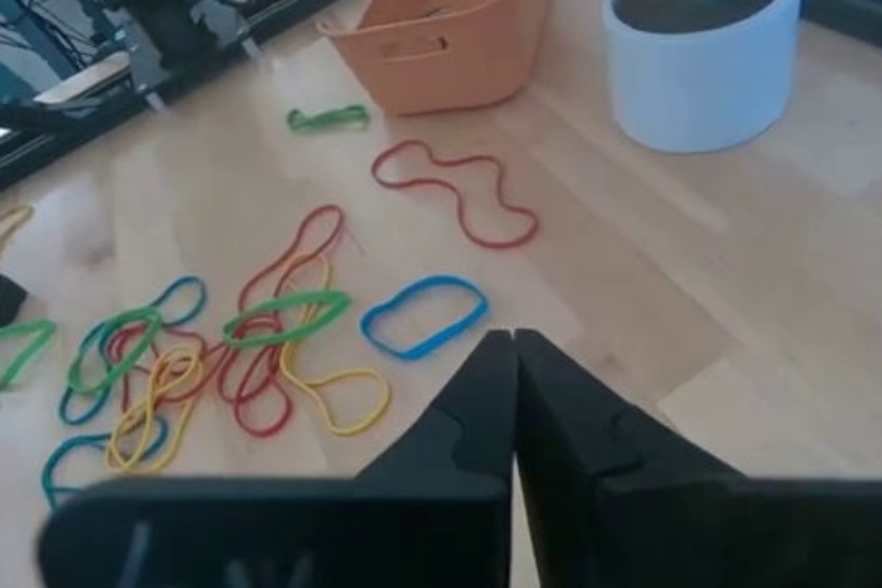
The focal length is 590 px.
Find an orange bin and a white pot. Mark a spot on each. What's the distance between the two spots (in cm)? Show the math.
Orange bin: at (439, 50), depth ≈ 37.7 cm
White pot: at (702, 83), depth ≈ 30.1 cm
Difference in the image plane ≈ 14.3 cm
Depth difference = 37.7 - 30.1 = 7.6 cm
Distance = sqrt(difference in the image plane^2 + depth difference^2) = sqrt(14.3^2 + 7.6^2) = 16.2 cm
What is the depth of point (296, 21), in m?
0.609
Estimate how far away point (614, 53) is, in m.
0.323
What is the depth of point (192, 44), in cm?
57.9
